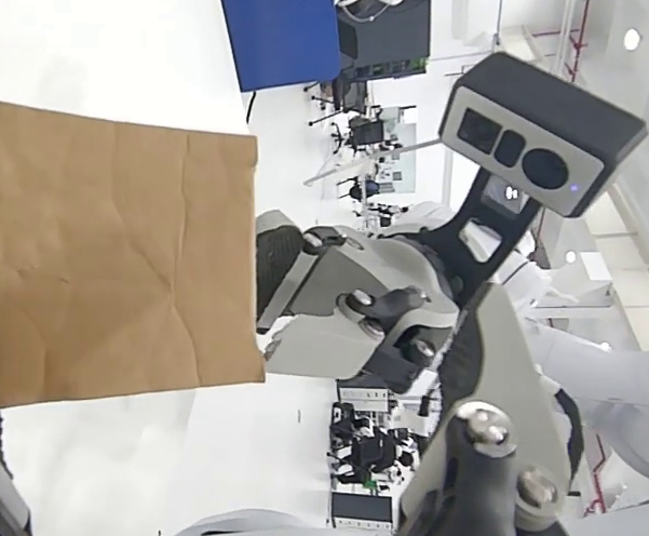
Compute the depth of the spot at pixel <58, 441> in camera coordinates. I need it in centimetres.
Maybe 26 cm.
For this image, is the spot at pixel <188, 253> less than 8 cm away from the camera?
no
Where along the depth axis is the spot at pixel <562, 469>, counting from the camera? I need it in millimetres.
Its depth is about 91 mm.
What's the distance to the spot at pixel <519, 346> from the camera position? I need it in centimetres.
It's roughly 11 cm from the lens.
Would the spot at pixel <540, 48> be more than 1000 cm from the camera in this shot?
no
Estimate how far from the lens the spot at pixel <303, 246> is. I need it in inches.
Looks like 9 in.
